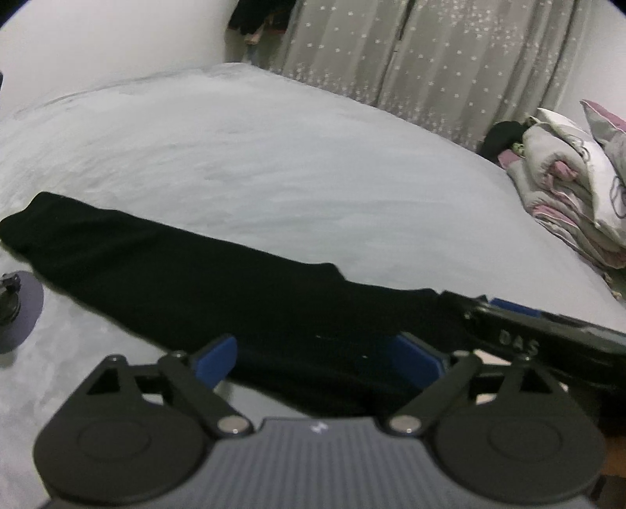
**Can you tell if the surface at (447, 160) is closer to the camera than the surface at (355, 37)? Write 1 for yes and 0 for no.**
1

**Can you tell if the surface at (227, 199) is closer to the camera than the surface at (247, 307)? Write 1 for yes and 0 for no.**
0

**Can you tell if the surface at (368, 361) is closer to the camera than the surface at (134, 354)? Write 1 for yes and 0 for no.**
0

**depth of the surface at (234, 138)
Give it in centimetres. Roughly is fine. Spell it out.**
forty-seven centimetres

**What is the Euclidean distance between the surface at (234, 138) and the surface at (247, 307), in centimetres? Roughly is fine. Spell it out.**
thirty-eight centimetres

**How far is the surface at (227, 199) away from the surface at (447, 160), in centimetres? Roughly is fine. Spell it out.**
seventy-eight centimetres

